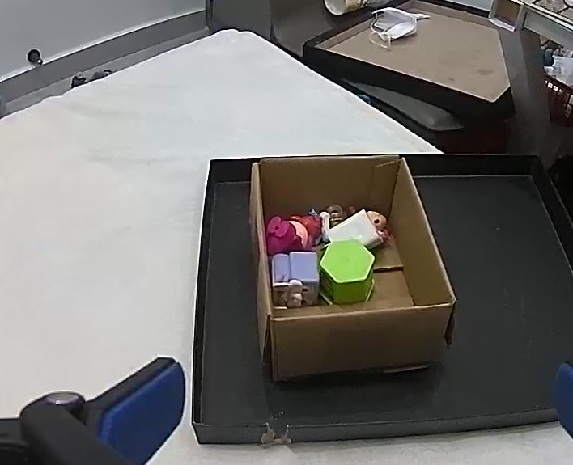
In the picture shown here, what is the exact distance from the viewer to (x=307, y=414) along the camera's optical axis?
1.648 feet

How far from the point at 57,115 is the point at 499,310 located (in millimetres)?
662

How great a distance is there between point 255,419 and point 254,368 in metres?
0.05

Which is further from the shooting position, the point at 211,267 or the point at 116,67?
the point at 116,67

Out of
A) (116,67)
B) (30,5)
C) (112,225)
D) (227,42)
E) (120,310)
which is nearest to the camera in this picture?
(120,310)

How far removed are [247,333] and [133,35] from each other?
5.215ft

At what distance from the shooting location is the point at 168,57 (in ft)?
3.14

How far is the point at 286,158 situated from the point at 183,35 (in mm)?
1593

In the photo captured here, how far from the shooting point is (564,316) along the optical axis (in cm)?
57.7

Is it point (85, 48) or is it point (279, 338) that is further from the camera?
point (85, 48)

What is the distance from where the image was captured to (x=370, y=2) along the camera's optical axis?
1.13 metres

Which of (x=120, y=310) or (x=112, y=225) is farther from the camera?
(x=112, y=225)

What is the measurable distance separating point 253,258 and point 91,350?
0.18 meters

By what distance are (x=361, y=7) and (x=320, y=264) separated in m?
0.71

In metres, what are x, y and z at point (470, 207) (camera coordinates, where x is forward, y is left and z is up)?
(0.689, -0.217, 0.030)

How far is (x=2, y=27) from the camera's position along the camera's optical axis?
1.59 m

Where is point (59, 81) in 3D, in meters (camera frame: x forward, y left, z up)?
(1.773, 0.729, 0.468)

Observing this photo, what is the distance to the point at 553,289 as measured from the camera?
602 millimetres

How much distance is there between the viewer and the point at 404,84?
35.42 inches

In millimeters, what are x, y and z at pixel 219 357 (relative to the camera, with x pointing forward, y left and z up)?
(545, 63, -114)

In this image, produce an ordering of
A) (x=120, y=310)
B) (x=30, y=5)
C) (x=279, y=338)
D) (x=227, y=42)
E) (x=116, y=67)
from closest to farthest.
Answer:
1. (x=279, y=338)
2. (x=120, y=310)
3. (x=227, y=42)
4. (x=30, y=5)
5. (x=116, y=67)

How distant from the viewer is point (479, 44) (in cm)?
107.4

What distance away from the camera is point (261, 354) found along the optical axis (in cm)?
54.6
